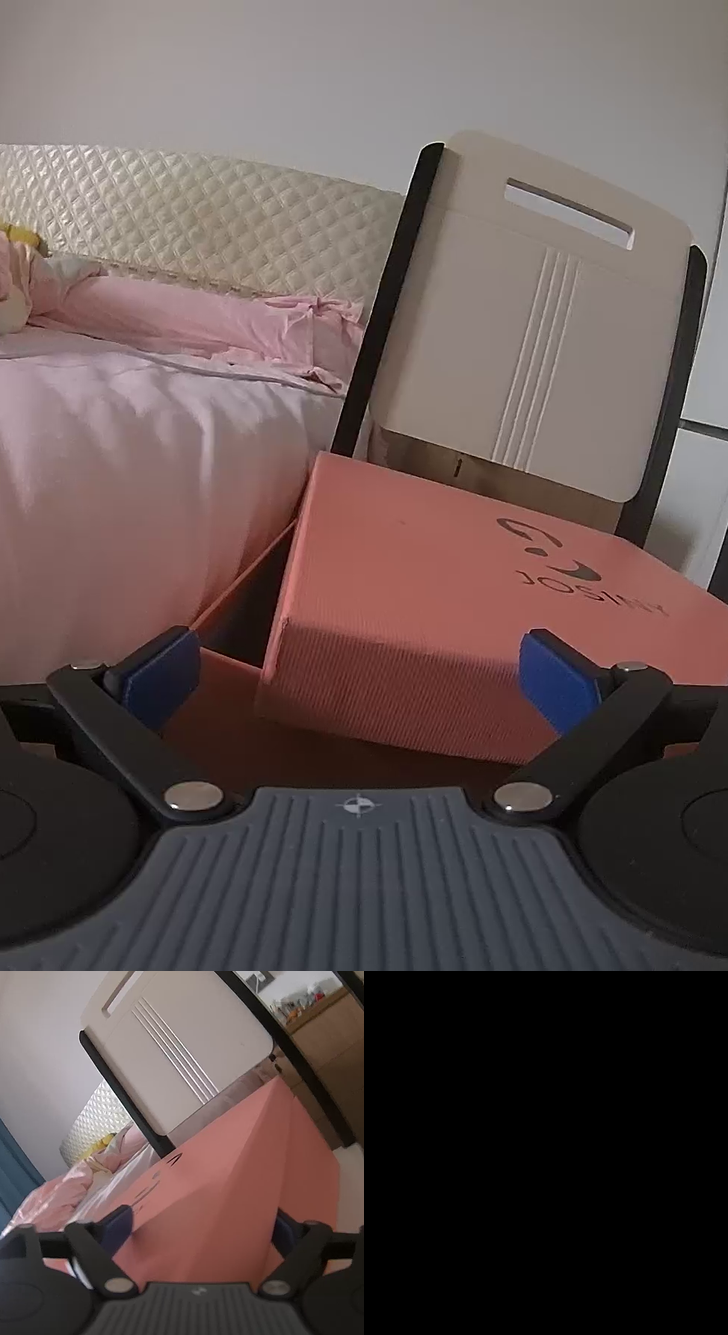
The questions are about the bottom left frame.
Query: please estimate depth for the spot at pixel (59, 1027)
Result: 1678 millimetres
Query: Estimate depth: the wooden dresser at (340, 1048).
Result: 654 millimetres
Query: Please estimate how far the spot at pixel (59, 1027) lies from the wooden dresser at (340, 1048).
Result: 1835 millimetres
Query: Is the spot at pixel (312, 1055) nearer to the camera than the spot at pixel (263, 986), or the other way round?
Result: The spot at pixel (312, 1055)
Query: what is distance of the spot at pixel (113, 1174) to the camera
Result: 1120 millimetres
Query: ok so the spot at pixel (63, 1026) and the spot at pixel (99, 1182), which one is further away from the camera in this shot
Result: The spot at pixel (63, 1026)
